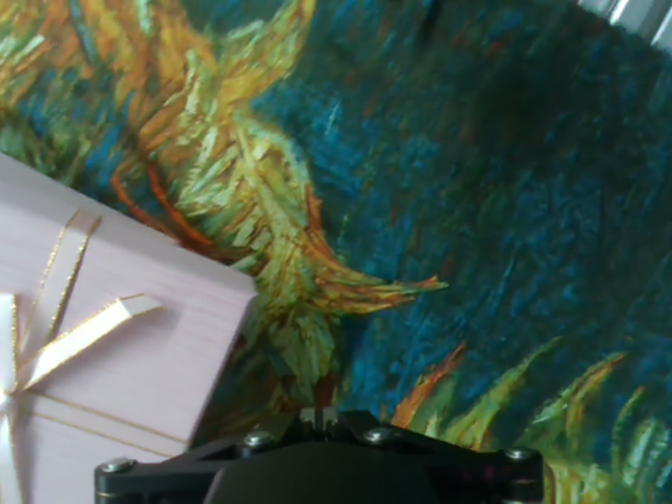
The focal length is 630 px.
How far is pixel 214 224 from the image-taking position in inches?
12.75

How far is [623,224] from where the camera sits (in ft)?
1.01

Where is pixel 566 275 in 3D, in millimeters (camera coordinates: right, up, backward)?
(113, -11, -314)

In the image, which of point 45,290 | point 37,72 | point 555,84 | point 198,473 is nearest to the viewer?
point 198,473

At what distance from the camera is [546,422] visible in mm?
321

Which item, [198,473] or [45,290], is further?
[45,290]

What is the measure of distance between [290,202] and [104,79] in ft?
0.38

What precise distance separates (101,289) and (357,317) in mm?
127

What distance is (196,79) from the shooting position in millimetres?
325

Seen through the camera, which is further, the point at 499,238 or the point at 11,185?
the point at 499,238

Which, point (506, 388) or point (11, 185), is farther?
point (506, 388)

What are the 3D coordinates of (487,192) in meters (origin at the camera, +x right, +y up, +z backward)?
(0.075, 0.029, -0.314)

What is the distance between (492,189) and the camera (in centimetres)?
31.4

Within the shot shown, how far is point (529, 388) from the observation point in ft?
1.05

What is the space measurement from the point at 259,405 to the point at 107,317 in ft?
0.36

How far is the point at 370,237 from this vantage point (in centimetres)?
32.1

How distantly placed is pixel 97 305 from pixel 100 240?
0.090 feet

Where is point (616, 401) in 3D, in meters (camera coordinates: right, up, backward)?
(0.139, -0.074, -0.317)

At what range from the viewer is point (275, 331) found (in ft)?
1.08

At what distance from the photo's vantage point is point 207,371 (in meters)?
0.27

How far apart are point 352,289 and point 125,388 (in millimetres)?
119

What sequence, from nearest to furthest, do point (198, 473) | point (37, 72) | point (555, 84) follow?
1. point (198, 473)
2. point (555, 84)
3. point (37, 72)

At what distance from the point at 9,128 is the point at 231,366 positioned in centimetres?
17.2
